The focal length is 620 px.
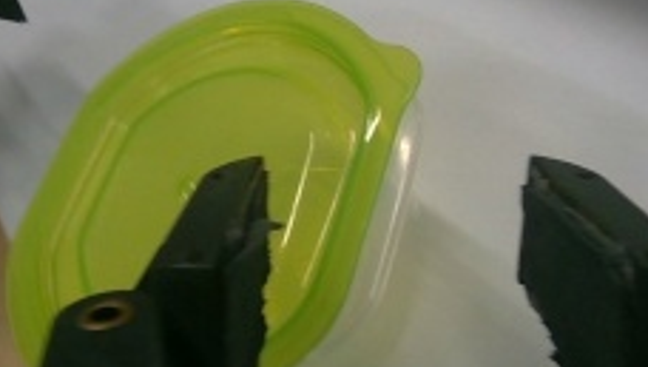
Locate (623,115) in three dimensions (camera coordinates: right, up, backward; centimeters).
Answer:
(8.1, 1.9, -16.4)

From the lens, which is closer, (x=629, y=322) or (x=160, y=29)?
(x=629, y=322)

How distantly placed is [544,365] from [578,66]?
86mm

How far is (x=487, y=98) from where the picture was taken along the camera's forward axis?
0.188 m

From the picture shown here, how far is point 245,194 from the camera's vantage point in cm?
9.0

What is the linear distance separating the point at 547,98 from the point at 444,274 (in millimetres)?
60

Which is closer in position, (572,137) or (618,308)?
(618,308)

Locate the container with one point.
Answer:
[166, 132]

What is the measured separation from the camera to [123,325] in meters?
0.068

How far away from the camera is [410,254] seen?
0.582 ft

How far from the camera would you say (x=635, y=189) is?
15.5cm

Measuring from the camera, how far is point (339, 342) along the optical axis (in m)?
0.177

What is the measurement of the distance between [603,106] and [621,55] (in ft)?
0.056

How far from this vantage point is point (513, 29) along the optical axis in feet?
0.635

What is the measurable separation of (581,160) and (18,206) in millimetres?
240

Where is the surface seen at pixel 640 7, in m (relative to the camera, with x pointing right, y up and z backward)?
(0.092, 0.051, -0.175)

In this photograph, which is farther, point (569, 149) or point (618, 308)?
point (569, 149)

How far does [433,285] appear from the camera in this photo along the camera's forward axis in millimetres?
170
